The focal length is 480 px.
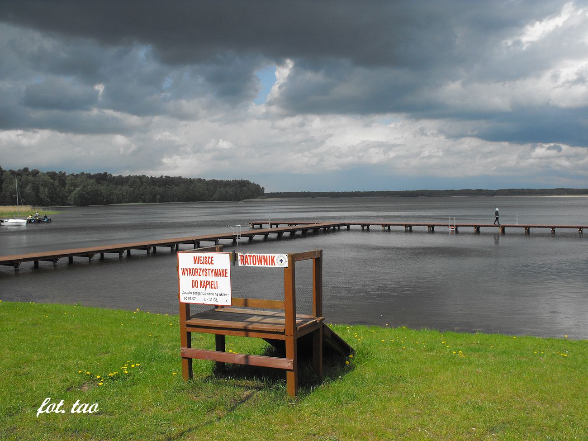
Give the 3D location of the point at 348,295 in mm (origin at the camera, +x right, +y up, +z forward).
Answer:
(2289, -3127, 20125)

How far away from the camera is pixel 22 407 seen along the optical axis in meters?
6.06

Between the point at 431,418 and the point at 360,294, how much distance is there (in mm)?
14765

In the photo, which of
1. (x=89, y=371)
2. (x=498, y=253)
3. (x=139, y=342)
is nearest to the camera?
(x=89, y=371)

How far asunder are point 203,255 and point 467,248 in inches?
1445

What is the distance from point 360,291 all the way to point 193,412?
1561cm

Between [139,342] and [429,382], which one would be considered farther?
[139,342]

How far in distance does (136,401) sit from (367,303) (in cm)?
1310

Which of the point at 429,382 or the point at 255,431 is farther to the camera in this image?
the point at 429,382

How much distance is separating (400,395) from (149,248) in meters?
35.6

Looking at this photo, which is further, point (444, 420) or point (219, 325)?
point (219, 325)

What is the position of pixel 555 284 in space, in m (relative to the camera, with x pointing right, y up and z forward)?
(12.49, -3.04, 23.06)

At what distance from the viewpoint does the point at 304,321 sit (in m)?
6.99

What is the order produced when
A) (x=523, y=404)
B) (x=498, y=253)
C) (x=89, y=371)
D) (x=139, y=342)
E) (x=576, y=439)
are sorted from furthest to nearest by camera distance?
1. (x=498, y=253)
2. (x=139, y=342)
3. (x=89, y=371)
4. (x=523, y=404)
5. (x=576, y=439)

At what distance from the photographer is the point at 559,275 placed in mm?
25688

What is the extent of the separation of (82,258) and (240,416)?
33.6 meters

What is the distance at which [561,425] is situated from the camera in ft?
18.2

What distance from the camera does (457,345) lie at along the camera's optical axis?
1009cm

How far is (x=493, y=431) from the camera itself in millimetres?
5410

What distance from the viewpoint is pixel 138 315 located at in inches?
543

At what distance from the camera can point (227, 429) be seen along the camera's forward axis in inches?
217

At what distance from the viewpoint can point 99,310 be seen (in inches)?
580

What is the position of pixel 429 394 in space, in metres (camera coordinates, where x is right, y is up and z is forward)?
(1.83, -2.34, 6.52)
